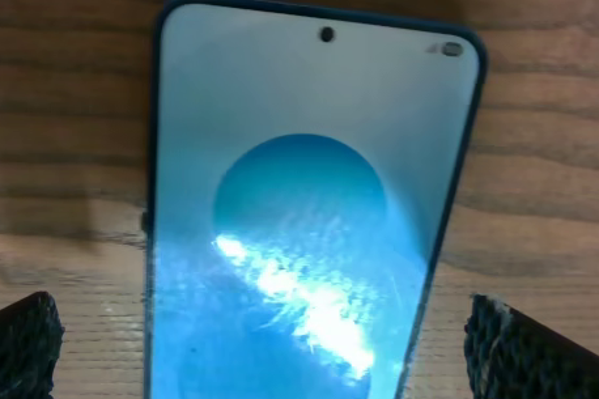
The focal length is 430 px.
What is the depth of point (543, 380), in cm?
7.5
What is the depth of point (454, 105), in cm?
10.2
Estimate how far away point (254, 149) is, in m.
0.10
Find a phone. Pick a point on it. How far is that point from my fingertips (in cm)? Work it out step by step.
Where the fingertips would meet: at (266, 324), depth: about 9.5 cm
Phone: at (315, 101), depth: about 10.1 cm
Forward = object depth - fingertip depth = 10.1 - 9.5 = 0.6 cm
Right of the fingertips: about 1.2 cm
Down from the fingertips: about -5.1 cm
Total distance = sqrt(forward^2 + right^2 + down^2) = sqrt(0.6^2 + 1.2^2 + (-5.1)^2) = 5.3 cm
